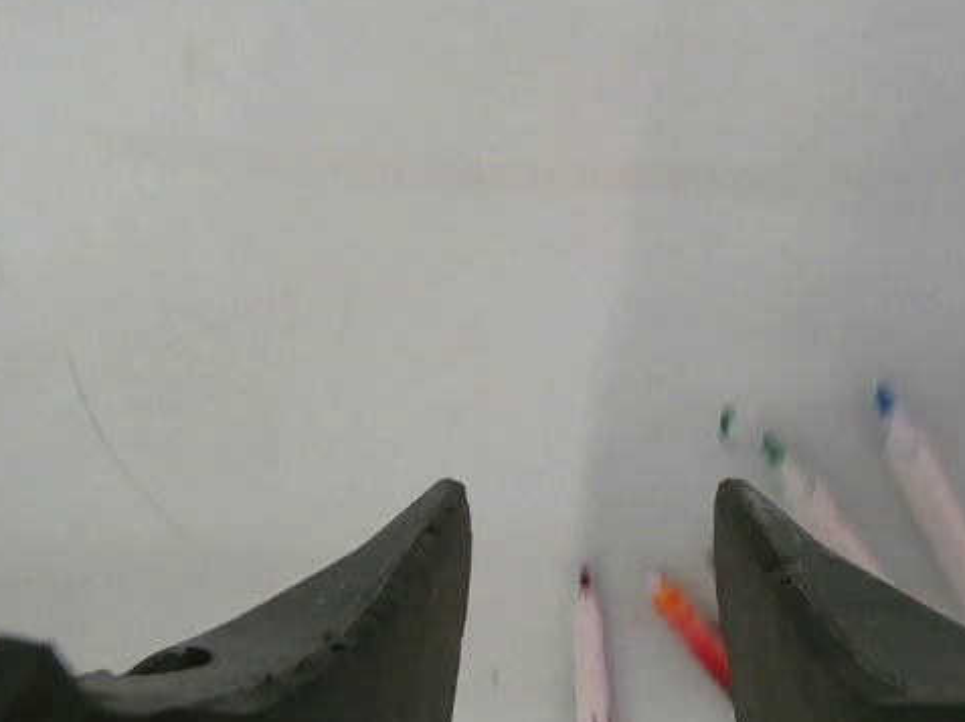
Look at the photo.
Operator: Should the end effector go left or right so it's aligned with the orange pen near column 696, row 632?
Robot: right
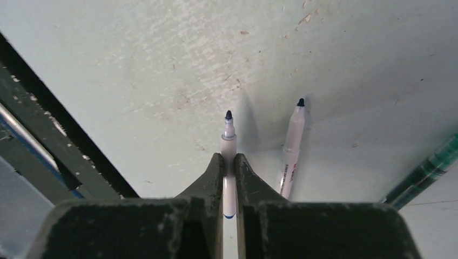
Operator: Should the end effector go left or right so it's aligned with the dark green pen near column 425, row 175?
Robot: right
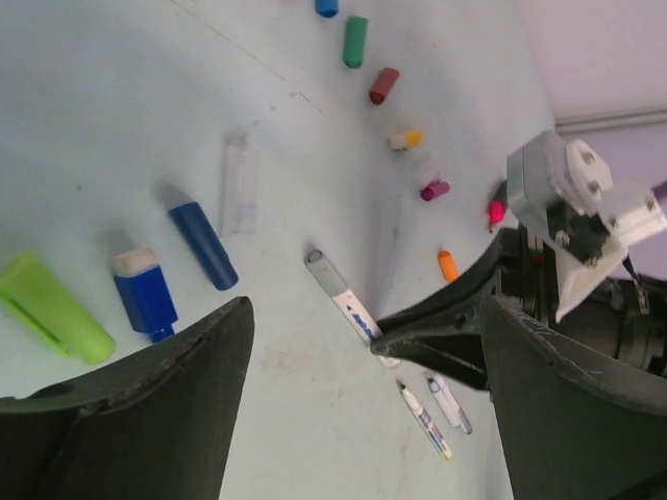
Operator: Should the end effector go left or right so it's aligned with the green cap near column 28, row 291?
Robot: left
